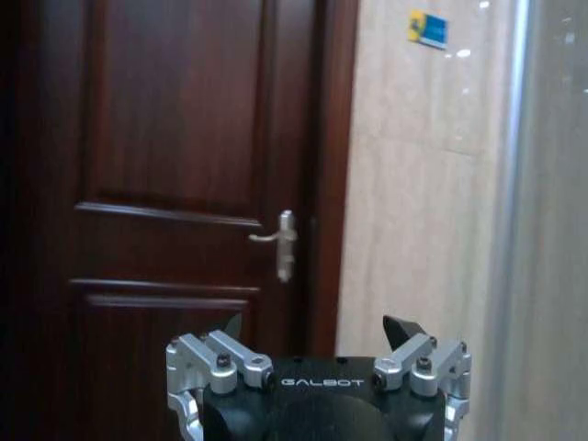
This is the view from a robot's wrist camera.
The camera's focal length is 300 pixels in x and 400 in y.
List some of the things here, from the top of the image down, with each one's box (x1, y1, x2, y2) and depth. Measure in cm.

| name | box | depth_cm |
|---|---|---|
| dark brown wooden door | [40, 0, 319, 440] | 75.6 |
| blue and yellow sign | [409, 10, 447, 50] | 82.2 |

